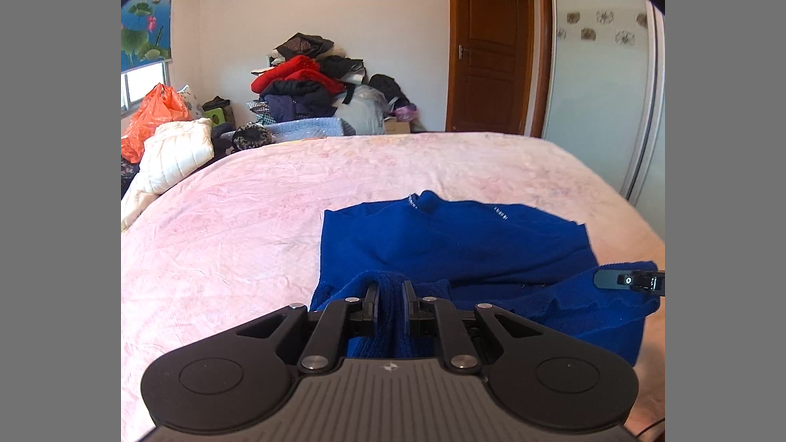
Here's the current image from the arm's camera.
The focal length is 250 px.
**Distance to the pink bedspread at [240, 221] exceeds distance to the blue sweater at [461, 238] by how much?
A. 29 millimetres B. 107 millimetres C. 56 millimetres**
C

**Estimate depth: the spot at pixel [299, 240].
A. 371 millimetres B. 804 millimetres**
A

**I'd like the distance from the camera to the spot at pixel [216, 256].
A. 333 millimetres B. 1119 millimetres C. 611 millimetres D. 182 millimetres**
A

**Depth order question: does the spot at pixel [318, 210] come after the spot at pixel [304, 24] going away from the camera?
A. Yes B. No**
B

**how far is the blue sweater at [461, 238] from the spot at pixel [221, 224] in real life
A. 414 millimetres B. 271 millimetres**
A

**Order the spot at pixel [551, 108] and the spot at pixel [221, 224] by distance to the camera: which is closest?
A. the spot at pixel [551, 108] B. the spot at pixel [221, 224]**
B

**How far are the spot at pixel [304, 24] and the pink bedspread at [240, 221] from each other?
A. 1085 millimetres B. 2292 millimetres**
B

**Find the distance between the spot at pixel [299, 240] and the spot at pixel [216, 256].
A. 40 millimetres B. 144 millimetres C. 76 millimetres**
B

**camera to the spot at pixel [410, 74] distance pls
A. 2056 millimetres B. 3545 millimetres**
A

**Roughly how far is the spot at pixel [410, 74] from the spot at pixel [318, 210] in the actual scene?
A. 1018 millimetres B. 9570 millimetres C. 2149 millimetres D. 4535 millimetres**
C

